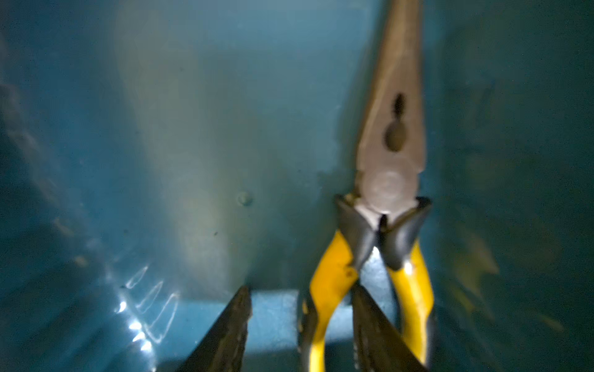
to reach the yellow-handled pliers the gripper should move how much each direction in its frame
(Unit: cm) Round it.
The move that takes the tool tip to the yellow-handled pliers, in its own frame, is 3 cm to the right, 4 cm up and 0 cm forward.
